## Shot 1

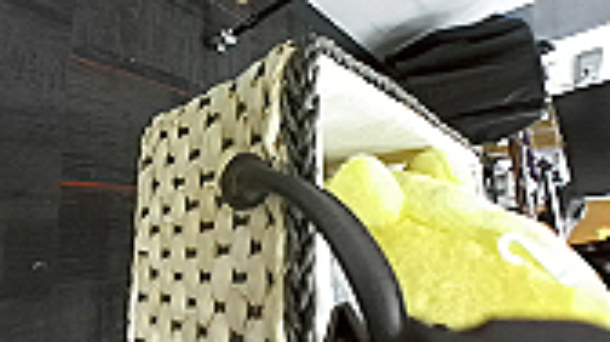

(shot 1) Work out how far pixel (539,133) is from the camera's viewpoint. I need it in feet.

6.9 ft

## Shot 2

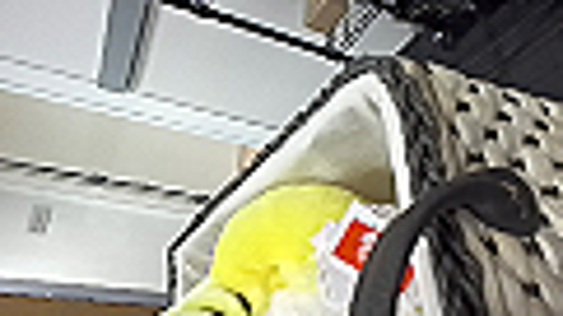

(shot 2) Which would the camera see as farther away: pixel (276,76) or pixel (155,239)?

pixel (155,239)

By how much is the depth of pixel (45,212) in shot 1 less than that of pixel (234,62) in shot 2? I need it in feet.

3.5 ft

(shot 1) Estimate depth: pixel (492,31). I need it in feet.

4.7 ft

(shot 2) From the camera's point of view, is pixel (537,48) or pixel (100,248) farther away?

pixel (100,248)

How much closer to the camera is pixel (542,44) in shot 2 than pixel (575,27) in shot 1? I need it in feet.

2.0 ft

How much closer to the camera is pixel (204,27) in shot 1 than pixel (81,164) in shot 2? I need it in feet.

5.8 ft

